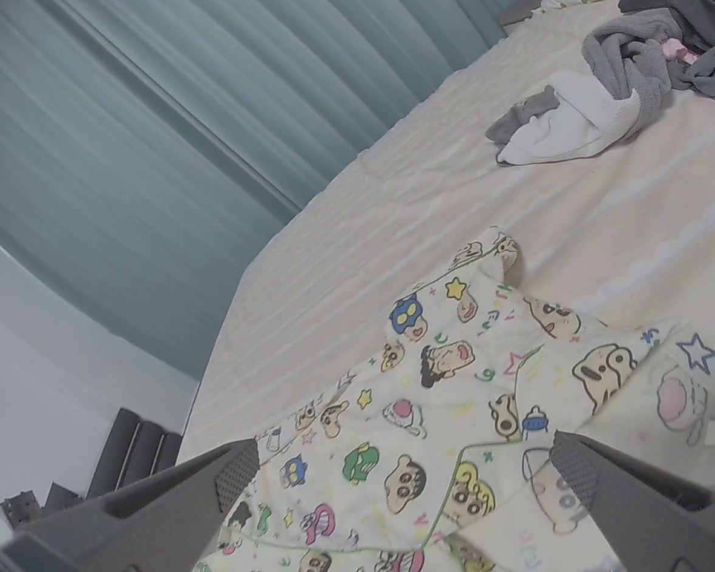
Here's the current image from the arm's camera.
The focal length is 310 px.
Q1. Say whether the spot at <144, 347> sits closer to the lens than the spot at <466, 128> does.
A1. No.

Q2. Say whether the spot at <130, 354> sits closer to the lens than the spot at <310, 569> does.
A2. No.

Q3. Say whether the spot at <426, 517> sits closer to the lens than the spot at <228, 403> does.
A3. Yes.

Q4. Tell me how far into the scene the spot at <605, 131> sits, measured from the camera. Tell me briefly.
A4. Roughly 24.7 cm from the viewpoint.

